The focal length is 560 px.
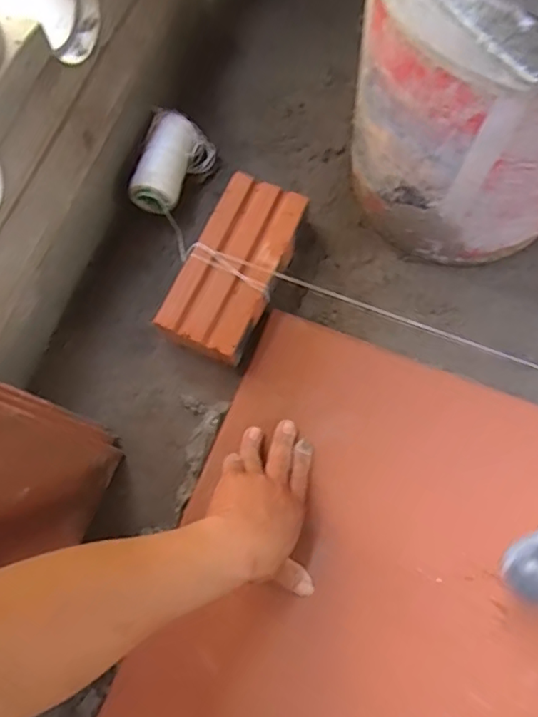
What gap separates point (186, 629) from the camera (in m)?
0.560

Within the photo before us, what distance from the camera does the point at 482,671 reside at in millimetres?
532

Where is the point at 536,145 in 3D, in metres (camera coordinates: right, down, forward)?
(0.208, -0.165, 0.434)

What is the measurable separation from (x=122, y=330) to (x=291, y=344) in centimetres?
19.6

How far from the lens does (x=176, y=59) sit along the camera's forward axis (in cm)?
68.2

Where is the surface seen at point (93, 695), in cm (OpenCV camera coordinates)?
(-17.0, 32.5, 53.8)

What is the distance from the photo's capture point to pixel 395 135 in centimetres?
50.7

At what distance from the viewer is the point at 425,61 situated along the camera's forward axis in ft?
1.348

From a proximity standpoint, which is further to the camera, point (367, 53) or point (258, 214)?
point (258, 214)

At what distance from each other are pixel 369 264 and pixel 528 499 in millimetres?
308

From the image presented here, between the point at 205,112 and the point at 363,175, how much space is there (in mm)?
236

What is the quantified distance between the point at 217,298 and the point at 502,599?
41.4cm

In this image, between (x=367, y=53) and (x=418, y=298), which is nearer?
(x=367, y=53)

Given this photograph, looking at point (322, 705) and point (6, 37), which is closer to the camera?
point (6, 37)

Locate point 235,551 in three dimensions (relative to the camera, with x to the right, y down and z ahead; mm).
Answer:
(-26, 147, 425)

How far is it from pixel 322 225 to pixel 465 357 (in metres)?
0.227

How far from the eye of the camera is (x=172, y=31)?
643 mm

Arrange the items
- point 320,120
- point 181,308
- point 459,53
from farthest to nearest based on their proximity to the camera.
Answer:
point 320,120, point 181,308, point 459,53

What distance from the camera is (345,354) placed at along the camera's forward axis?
62.0 cm

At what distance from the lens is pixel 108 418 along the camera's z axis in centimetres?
61.7

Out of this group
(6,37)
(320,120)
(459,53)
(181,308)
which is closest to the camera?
(459,53)

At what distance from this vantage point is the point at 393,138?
1.684ft

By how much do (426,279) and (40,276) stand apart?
0.428 meters
